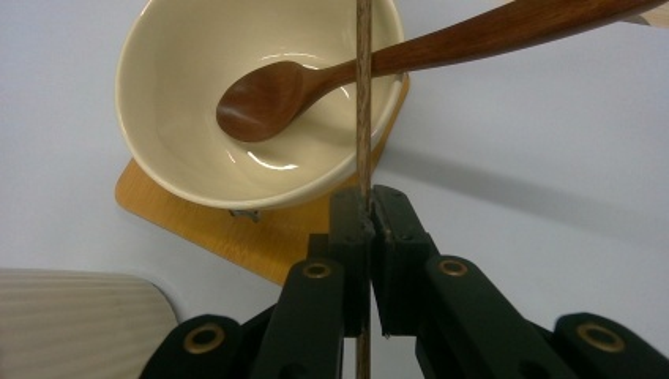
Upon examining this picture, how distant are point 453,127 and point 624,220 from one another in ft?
0.306

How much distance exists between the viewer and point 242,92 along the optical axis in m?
0.184

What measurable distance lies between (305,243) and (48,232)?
165 mm

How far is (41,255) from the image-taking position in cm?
20.9

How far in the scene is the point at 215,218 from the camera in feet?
0.633

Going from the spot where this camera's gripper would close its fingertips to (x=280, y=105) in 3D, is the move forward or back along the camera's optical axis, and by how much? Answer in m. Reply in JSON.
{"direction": "forward", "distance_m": 0.055}

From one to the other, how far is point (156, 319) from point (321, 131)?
0.127m

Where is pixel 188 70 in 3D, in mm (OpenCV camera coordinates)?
(-75, -61, 175)

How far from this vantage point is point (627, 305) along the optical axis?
15.8 cm

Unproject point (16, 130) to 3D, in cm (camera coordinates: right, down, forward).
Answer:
(-21.8, -4.1, 23.4)

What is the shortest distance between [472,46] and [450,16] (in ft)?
0.396

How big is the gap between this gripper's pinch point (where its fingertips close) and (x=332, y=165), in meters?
0.077

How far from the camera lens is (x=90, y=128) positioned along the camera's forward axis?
22.5 cm

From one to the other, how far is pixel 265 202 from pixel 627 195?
175 millimetres

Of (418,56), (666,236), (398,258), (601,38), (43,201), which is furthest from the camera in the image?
(43,201)

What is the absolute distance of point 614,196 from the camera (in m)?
0.169

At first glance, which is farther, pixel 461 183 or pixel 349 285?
pixel 461 183

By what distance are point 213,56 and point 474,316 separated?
0.582 ft

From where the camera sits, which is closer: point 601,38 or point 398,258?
point 398,258

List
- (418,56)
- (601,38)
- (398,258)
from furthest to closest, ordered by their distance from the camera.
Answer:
(601,38) → (418,56) → (398,258)

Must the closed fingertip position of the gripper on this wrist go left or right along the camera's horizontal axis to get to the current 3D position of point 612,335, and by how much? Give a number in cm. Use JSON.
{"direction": "right", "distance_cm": 3.6}

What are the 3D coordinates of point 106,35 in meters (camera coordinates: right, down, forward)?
(-0.162, -0.110, 0.242)

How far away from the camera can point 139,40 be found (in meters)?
0.150

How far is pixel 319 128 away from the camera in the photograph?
7.53 inches

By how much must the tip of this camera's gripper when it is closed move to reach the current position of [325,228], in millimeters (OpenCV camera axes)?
(-13, 14, 70)

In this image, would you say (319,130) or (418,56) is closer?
(418,56)

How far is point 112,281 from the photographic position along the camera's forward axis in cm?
16.4
